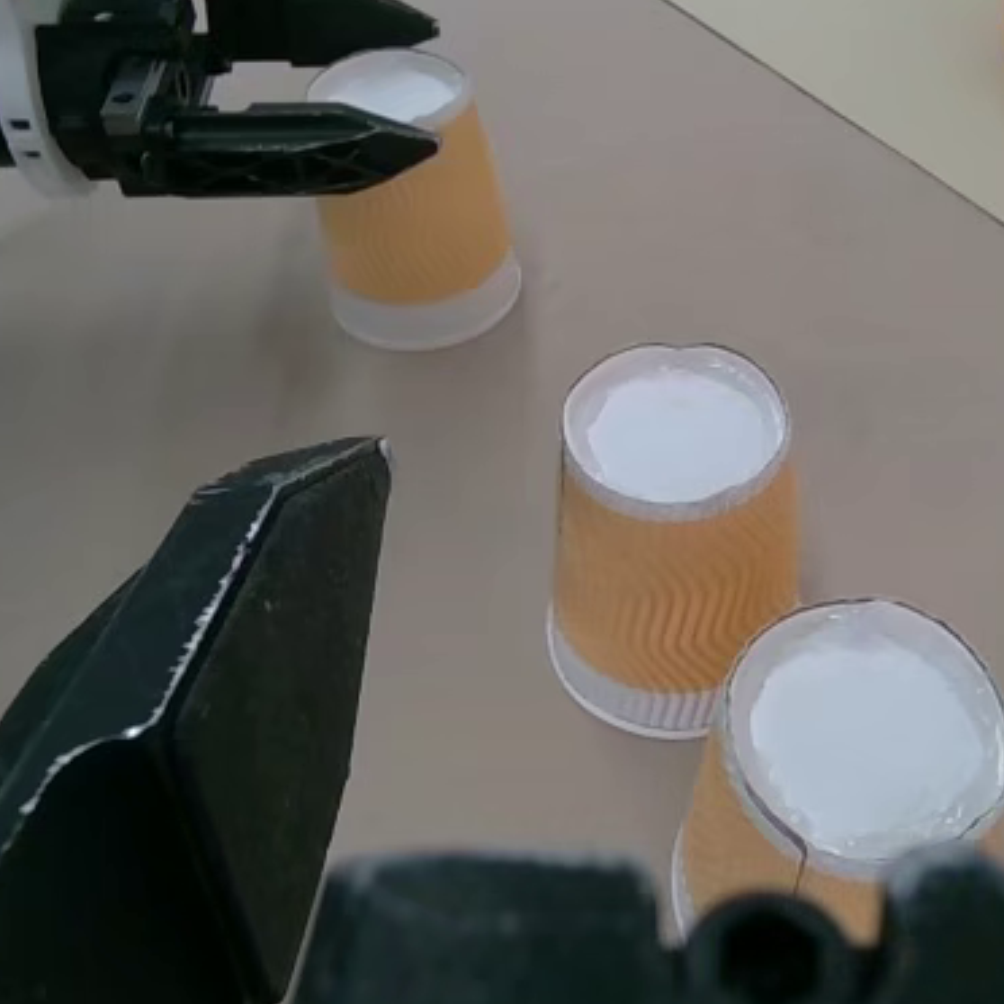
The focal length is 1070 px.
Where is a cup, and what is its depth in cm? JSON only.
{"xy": [678, 551], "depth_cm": 24.1}
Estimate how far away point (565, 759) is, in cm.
27.4
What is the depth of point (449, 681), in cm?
29.1
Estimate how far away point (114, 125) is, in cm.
29.1
